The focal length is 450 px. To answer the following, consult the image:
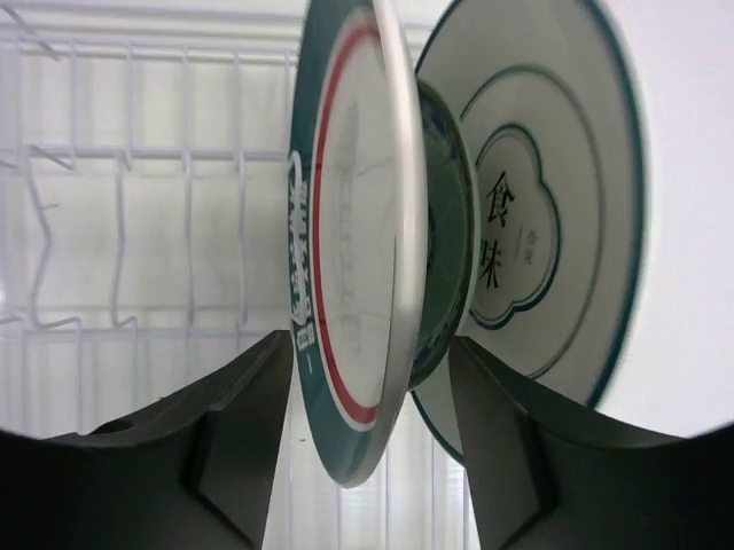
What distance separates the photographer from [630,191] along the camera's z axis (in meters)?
0.111

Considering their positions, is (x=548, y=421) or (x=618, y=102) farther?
(x=618, y=102)

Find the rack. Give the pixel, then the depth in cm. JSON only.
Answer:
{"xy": [138, 229], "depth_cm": 28.7}

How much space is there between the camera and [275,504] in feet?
0.986

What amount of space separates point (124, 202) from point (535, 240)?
0.251 m

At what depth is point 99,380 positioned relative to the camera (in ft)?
0.937

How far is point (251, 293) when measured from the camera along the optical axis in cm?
29.6

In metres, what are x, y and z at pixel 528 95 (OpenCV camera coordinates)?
(0.056, -0.068, 0.164)

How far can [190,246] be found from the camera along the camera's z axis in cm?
29.1

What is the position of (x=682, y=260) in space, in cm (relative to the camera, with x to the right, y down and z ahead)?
(22.8, -1.5, 33.1)

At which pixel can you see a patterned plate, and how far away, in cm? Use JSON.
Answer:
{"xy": [539, 206], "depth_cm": 16.6}

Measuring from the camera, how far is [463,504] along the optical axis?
316 mm

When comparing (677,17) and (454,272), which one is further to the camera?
(677,17)

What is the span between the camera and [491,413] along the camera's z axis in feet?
0.314

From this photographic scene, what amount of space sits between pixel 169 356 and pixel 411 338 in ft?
0.771

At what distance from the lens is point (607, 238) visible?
12.4 centimetres

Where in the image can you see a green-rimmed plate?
(344, 229)

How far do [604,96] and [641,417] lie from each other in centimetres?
29.3

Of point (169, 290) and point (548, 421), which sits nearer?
point (548, 421)

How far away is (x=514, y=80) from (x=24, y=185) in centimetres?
29.3
